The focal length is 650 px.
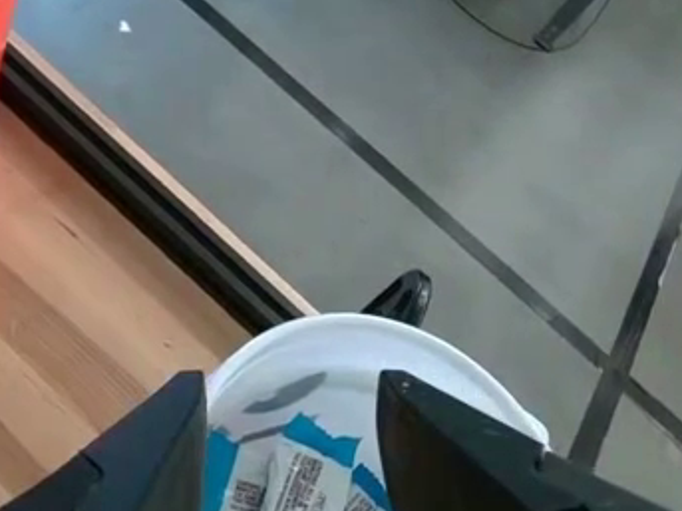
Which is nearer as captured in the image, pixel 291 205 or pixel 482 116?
pixel 291 205

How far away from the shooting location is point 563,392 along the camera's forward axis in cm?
177.0

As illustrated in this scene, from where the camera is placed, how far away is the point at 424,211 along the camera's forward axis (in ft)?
6.221

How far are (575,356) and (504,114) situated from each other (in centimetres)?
93.7

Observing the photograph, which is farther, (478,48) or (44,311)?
(478,48)

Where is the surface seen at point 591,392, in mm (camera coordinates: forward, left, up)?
(1822, -657, -369)

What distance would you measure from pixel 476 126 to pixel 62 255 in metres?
2.076

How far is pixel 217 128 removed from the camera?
1675mm

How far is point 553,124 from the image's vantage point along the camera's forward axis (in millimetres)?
2520

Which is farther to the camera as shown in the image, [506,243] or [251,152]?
[506,243]

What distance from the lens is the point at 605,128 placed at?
2.694 meters

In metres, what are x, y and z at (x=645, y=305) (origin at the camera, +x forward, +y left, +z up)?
(2.166, -0.933, -0.159)

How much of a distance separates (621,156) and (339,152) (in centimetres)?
130.2

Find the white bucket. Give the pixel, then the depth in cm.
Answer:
(388, 335), 23.8 cm

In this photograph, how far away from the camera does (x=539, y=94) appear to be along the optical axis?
2587mm

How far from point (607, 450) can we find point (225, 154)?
4.036 feet

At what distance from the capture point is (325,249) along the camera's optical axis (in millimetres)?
1627

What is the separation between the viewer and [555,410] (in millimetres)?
1717
